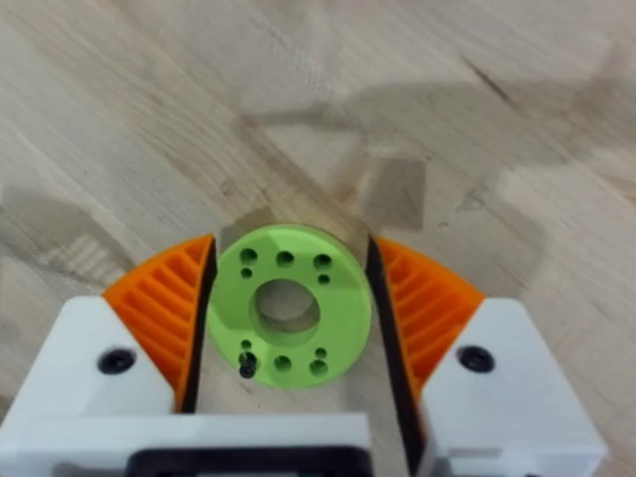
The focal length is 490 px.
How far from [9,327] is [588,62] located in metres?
0.35

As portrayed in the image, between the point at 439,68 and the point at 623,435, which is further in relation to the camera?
the point at 623,435

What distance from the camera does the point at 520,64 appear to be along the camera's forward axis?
23.3 cm

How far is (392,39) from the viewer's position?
236mm

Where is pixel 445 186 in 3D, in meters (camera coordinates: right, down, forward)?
(0.064, -0.027, 0.249)

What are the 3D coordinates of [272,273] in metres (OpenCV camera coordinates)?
(-0.024, 0.018, 0.249)

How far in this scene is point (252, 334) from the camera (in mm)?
259

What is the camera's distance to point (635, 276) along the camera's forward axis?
25.0 cm

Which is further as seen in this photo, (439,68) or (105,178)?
(105,178)

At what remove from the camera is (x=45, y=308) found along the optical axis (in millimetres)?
291

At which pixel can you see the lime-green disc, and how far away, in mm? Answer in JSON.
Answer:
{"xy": [289, 308], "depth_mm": 273}

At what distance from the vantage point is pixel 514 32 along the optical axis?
0.756 feet

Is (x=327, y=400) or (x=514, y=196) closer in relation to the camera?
(x=514, y=196)

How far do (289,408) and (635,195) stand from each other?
212mm

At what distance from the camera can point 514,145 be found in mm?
242

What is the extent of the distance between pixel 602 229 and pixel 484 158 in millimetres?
67

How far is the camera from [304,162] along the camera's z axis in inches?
9.99

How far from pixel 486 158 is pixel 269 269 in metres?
0.12
